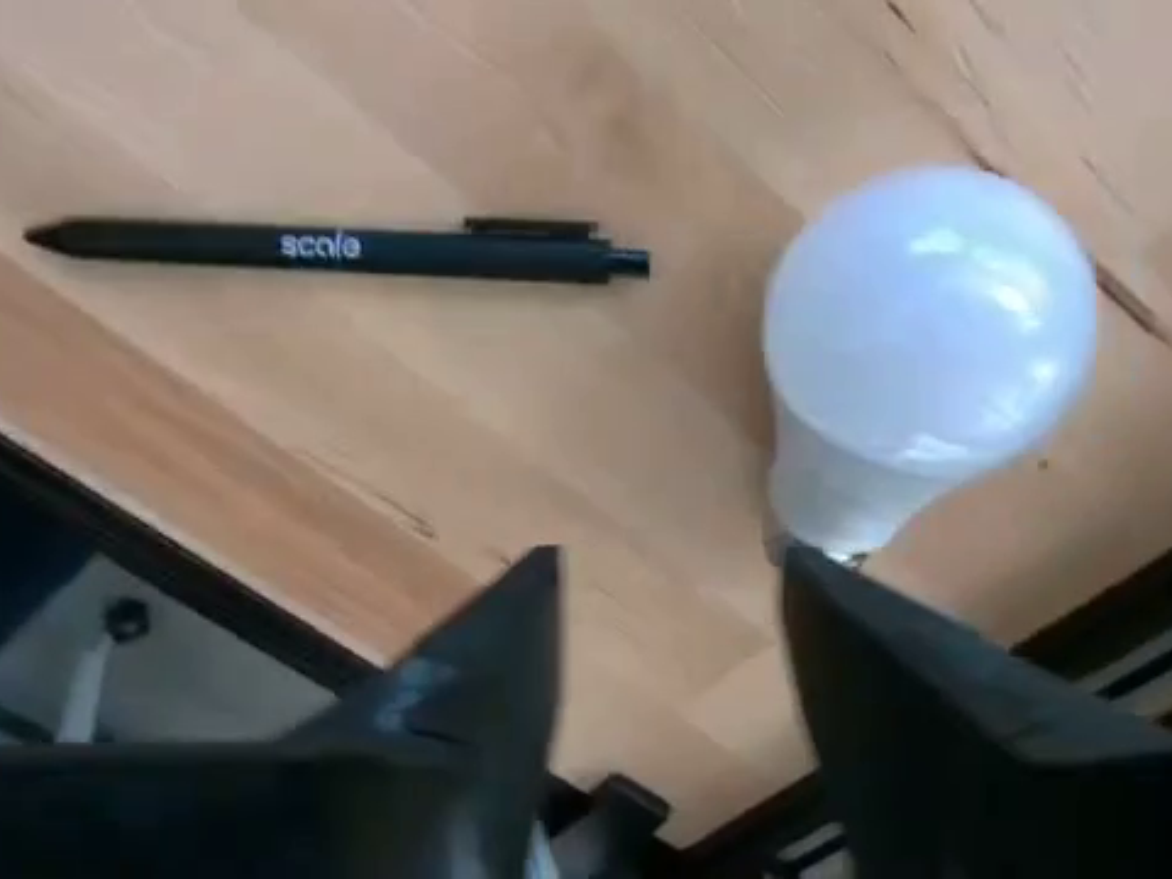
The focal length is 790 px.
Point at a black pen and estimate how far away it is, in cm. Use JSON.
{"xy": [504, 247], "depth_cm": 17.8}
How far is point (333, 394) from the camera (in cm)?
20.7
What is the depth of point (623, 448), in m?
0.209
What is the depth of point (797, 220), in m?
0.176
